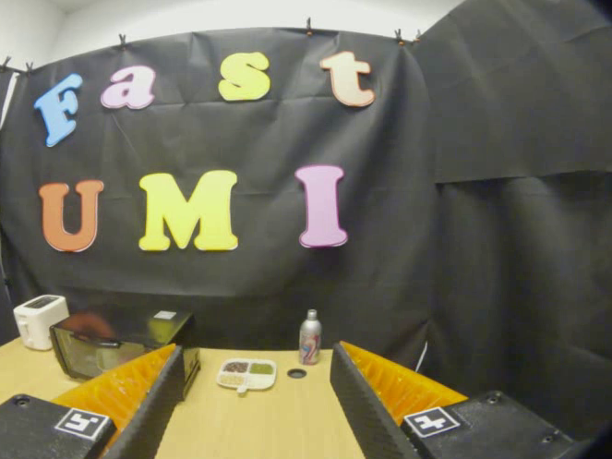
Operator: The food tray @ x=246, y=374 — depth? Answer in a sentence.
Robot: Along the camera's viewing axis, the food tray @ x=246, y=374 is 0.710m out.
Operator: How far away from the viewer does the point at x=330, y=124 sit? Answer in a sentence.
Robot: Along the camera's viewing axis, the point at x=330, y=124 is 1.008m out.
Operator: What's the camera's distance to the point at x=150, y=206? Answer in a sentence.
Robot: The point at x=150, y=206 has a depth from the camera of 0.925m.
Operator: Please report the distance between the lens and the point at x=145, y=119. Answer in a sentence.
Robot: The camera sees the point at x=145, y=119 at a depth of 0.921m.
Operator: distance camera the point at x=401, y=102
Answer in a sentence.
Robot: The depth of the point at x=401, y=102 is 1.027m.
